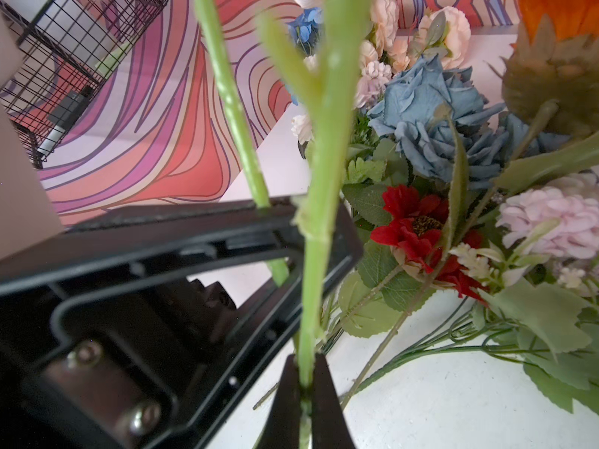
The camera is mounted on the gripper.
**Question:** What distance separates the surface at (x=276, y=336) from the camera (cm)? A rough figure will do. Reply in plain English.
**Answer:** I'd say 7cm.

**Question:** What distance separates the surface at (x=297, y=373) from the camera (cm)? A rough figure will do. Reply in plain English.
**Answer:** I'd say 8cm.

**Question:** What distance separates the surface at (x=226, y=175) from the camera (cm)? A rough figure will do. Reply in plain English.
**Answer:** I'd say 60cm.

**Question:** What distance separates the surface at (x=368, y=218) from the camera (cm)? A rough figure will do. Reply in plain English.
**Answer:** I'd say 23cm.

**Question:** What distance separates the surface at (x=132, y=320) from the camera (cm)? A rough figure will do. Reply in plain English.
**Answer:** I'd say 7cm.

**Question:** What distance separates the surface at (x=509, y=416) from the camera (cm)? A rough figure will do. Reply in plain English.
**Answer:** I'd say 20cm.

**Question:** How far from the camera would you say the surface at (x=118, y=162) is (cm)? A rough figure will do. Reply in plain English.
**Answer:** Roughly 47cm from the viewpoint.

